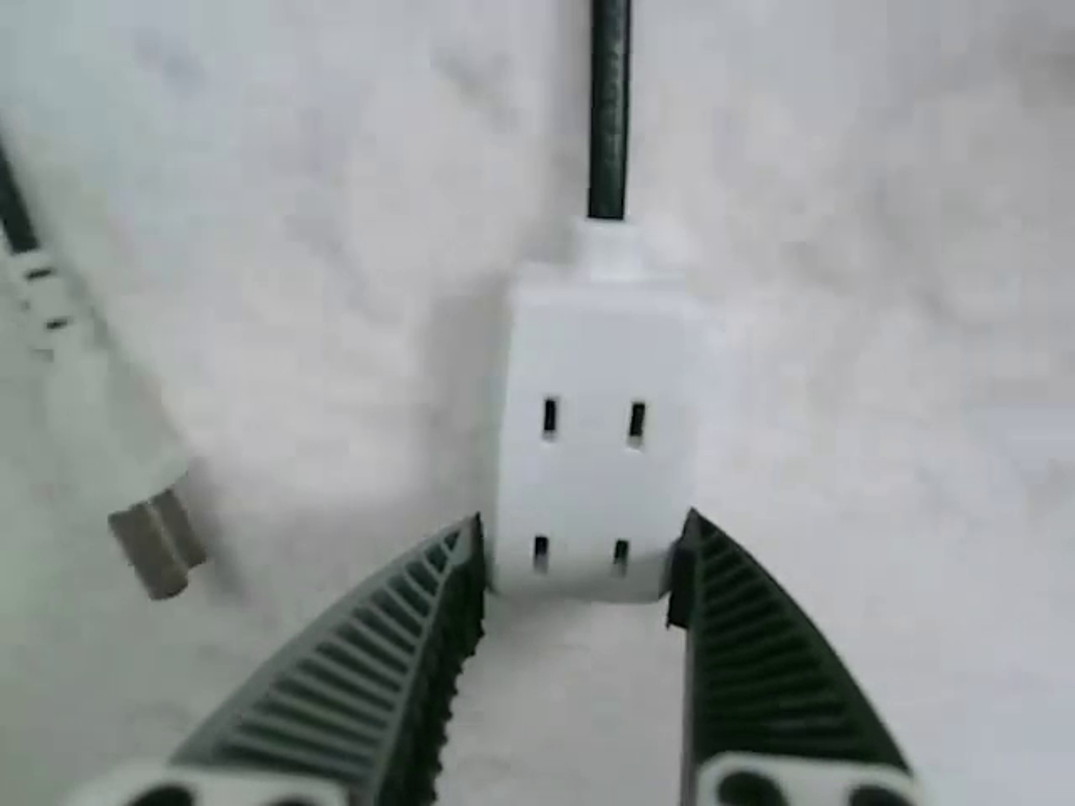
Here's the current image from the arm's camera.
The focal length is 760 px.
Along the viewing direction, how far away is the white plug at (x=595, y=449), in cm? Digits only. 11.2
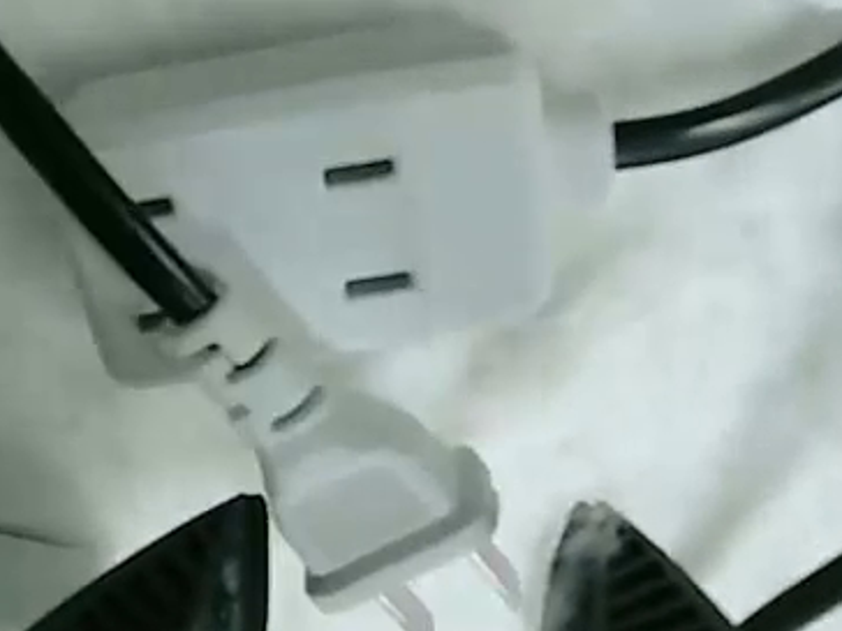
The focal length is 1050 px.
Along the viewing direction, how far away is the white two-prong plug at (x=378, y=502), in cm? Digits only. 12.5
